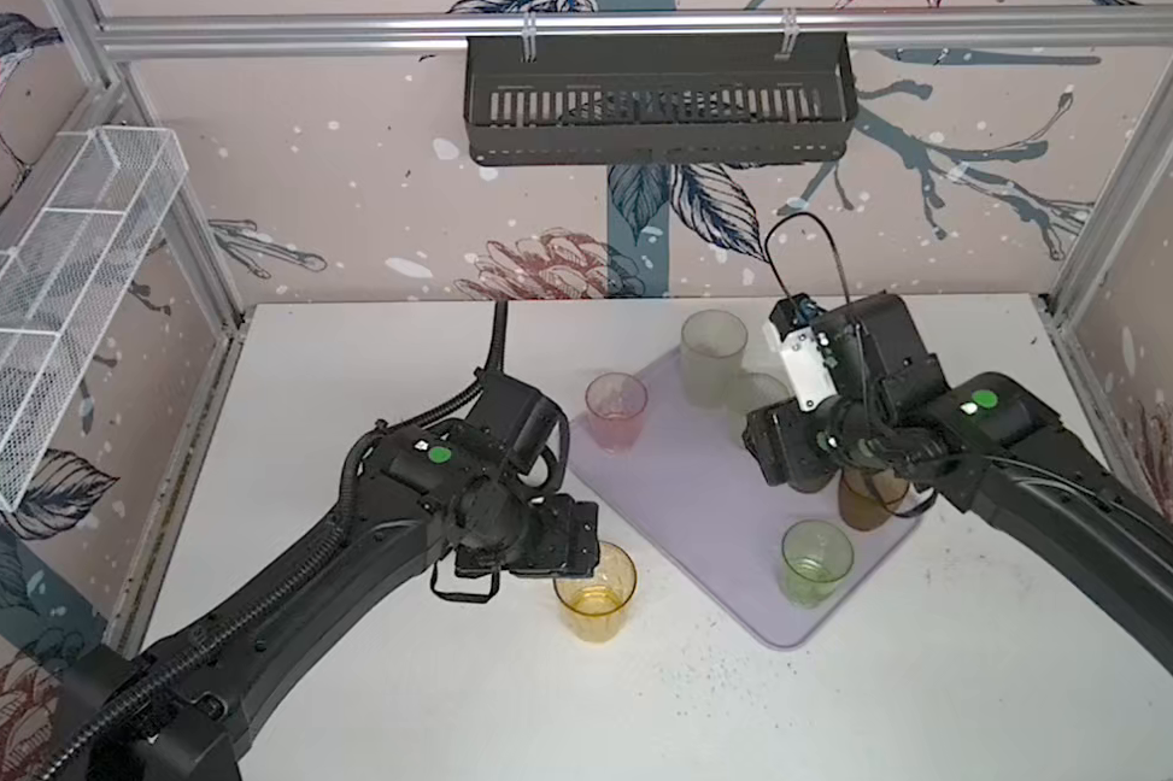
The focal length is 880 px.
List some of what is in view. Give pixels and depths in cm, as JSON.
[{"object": "pale green tall glass", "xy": [710, 336], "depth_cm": 105.8}, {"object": "bright green glass", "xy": [816, 558], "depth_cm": 95.8}]
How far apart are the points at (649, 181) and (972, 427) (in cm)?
66.8
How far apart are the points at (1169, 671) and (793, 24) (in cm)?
70.3
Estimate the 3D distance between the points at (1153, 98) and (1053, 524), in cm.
75.1
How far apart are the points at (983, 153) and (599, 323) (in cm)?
54.5
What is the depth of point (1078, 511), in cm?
49.9
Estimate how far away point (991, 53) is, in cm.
98.7
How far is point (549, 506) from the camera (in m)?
0.74
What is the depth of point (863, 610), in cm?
93.5
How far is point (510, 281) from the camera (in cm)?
123.5
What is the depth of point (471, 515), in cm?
58.7
